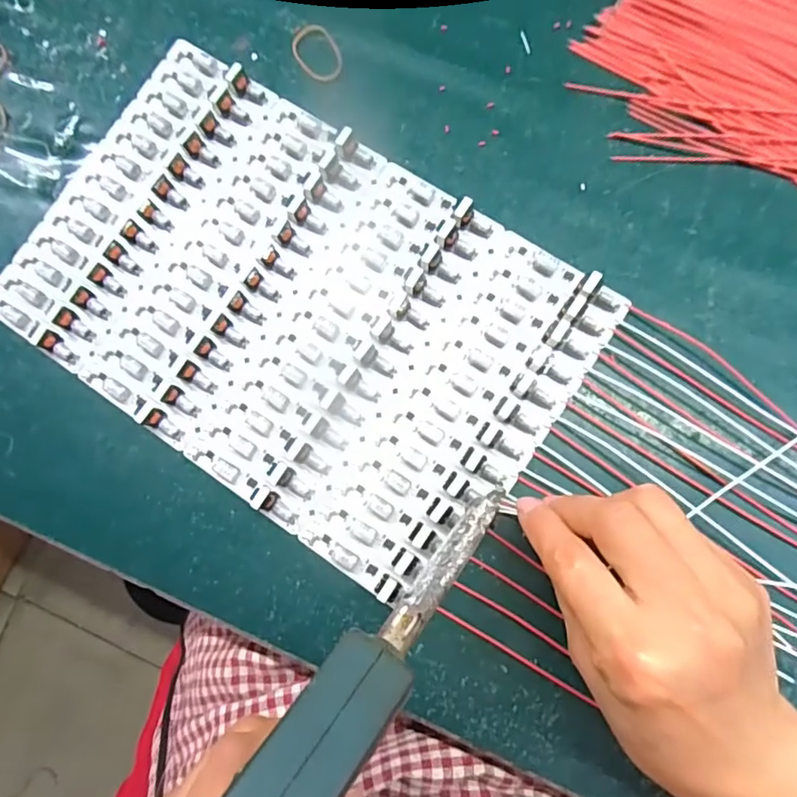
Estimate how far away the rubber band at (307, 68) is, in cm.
31.3
